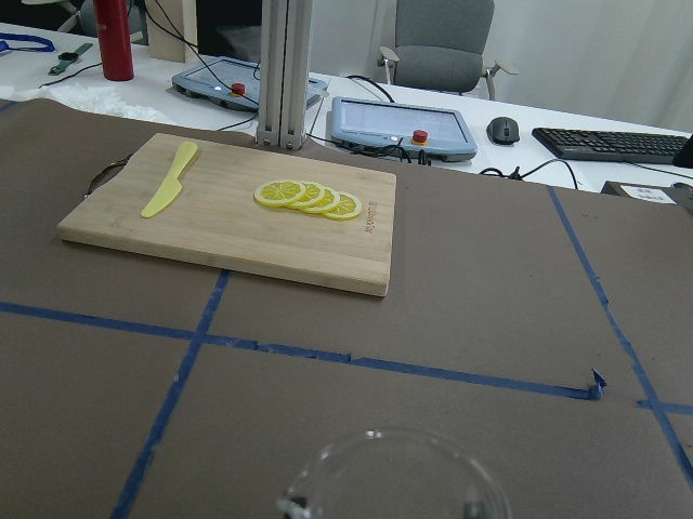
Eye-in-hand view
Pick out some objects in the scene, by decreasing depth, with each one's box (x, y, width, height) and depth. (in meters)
gray office chair: [379, 0, 140, 99]; 2.245 m
green wristwatch: [48, 43, 45, 33]; 1.183 m
black keyboard: [532, 128, 156, 36]; 1.148 m
black computer mouse: [486, 117, 34, 28]; 1.129 m
red bottle: [93, 0, 41, 81]; 1.047 m
lemon slice: [323, 191, 39, 30]; 0.584 m
lemon slice: [289, 181, 37, 28]; 0.582 m
lemon slice: [298, 186, 42, 28]; 0.580 m
lemon slice: [253, 179, 53, 29]; 0.579 m
yellow plastic knife: [141, 142, 57, 76]; 0.564 m
wooden cutting board: [57, 134, 338, 162]; 0.531 m

